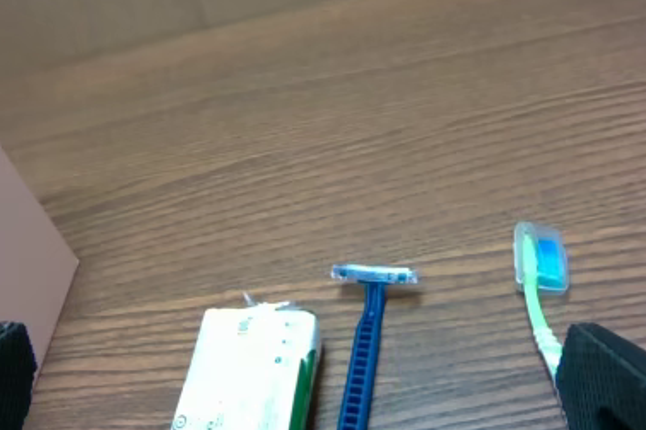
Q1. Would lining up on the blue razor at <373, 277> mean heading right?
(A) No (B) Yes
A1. B

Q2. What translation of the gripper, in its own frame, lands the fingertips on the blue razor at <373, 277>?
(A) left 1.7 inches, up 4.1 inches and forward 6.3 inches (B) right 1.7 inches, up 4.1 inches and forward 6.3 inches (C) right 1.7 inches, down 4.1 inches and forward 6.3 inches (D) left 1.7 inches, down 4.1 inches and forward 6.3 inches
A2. C

